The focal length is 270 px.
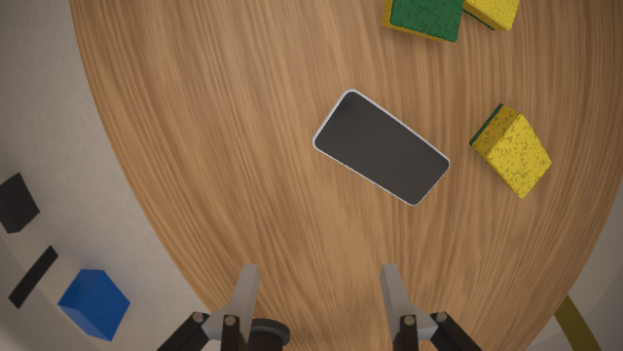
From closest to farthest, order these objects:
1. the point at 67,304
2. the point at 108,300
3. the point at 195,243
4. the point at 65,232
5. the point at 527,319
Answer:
the point at 195,243 → the point at 527,319 → the point at 67,304 → the point at 65,232 → the point at 108,300

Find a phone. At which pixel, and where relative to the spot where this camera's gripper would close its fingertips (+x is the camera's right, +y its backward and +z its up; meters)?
(380, 147), offset (0.064, -0.131, 0.078)

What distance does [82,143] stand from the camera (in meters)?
1.230

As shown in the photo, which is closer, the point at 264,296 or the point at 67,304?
the point at 264,296

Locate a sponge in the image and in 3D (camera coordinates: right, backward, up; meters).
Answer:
[511, 149], at (0.208, -0.226, 0.027)

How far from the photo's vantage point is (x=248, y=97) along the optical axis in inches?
9.78

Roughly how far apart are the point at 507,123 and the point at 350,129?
6.54 inches

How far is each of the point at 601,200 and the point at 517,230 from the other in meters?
0.255

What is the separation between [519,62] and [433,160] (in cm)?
15.7

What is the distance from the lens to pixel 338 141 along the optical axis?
0.261 meters

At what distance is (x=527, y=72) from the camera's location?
224 mm

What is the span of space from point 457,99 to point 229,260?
34.9cm

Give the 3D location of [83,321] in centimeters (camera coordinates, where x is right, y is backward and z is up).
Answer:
(-192.2, -145.0, -122.6)

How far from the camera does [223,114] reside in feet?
0.841

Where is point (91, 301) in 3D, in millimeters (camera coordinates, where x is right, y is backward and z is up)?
(-1816, -1532, -1043)

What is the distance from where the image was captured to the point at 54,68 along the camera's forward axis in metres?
0.994

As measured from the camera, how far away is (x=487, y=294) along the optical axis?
408 mm

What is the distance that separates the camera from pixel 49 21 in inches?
33.57

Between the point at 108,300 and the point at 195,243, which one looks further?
the point at 108,300
